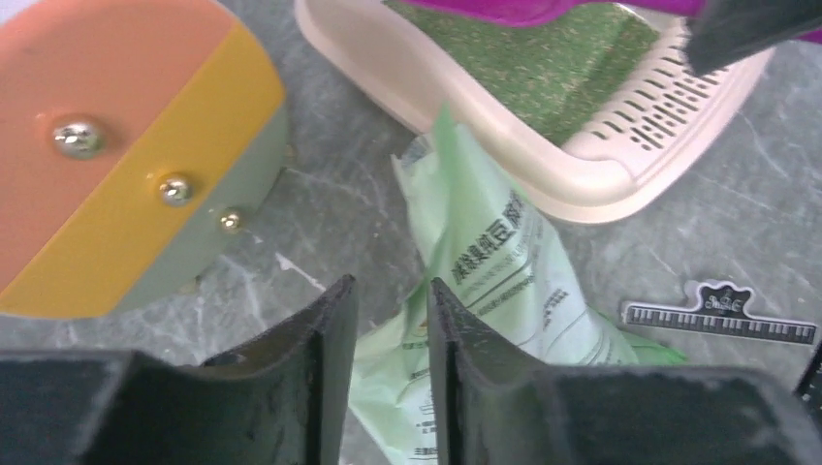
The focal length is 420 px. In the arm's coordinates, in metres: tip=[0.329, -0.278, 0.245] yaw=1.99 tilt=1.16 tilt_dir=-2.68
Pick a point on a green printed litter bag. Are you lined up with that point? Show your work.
Green printed litter bag: pixel (489, 246)
Going straight down, the gripper lands at: (430, 325)
Gap right in the picture ≈ 0.039 m
Gap up in the picture ≈ 0.029 m
Picture right, in the arm's axes = (cos(yaw), sin(yaw)) = (cos(1.99), sin(1.99)) = (-0.407, 0.913)
Picture up, in the arm's axes = (-sin(yaw), cos(yaw)) = (-0.913, -0.407)
Move = gap right × picture right + gap up × picture up = 0.039 × (-0.407, 0.913) + 0.029 × (-0.913, -0.407) = (-0.042, 0.024) m
Goal = tip + move = (0.329, -0.278) + (-0.042, 0.024) = (0.287, -0.254) m
Length of the move = √((-0.042)² + 0.024²) = 0.048 m
Lined up (within 0.02 m)? 0.048 ≥ 0.02, so no
